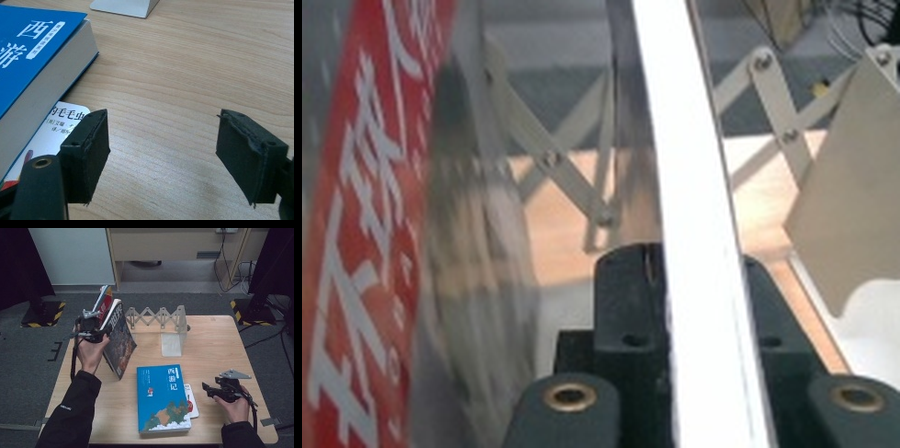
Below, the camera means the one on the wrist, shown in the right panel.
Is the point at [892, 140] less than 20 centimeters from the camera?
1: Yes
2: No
2
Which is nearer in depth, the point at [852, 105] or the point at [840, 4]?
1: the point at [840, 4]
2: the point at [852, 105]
2
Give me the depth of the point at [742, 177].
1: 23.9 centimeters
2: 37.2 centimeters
2
